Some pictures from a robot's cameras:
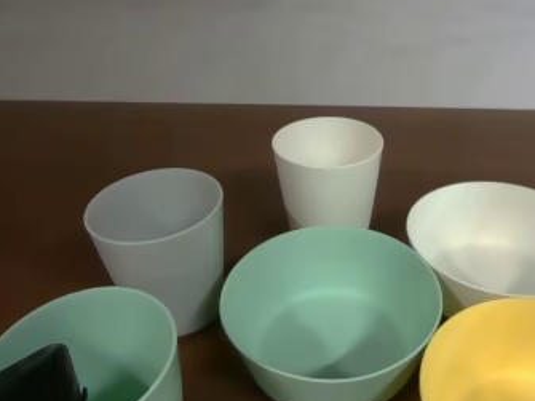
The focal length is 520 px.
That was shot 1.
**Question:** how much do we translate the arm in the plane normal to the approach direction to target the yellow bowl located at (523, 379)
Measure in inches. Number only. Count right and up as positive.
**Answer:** (4.1, -5.7)

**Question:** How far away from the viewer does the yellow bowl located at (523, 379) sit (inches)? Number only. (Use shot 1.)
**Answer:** 11.1

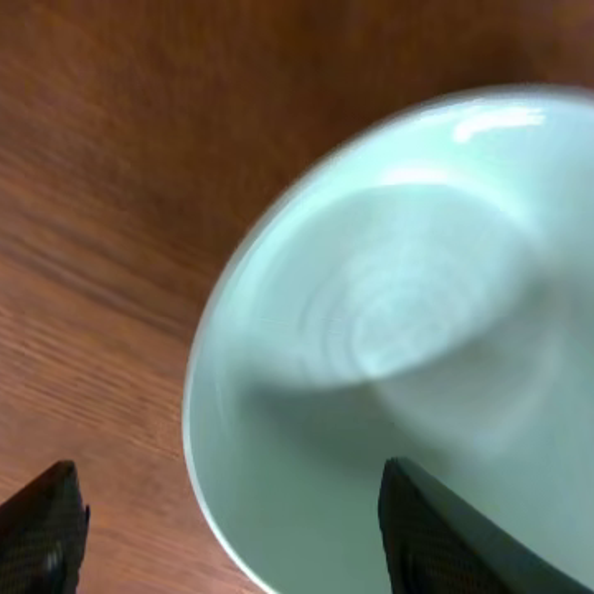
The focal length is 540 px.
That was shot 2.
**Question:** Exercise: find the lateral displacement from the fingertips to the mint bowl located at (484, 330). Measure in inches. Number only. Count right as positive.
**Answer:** 2.8

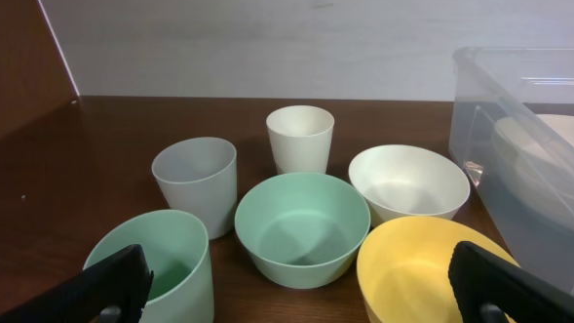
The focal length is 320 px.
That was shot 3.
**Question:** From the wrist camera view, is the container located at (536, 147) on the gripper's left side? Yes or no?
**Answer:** no

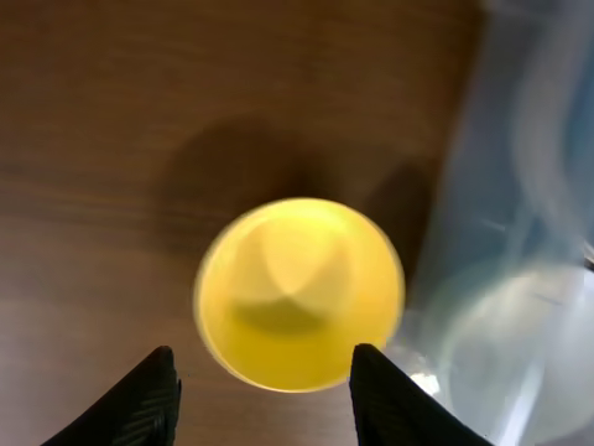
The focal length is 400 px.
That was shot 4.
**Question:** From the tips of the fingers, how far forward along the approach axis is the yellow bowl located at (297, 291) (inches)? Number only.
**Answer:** 6.2

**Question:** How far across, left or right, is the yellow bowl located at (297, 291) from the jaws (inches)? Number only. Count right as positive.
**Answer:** 0.8

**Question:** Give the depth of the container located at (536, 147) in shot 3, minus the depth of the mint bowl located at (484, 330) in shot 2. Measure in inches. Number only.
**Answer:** 3.1

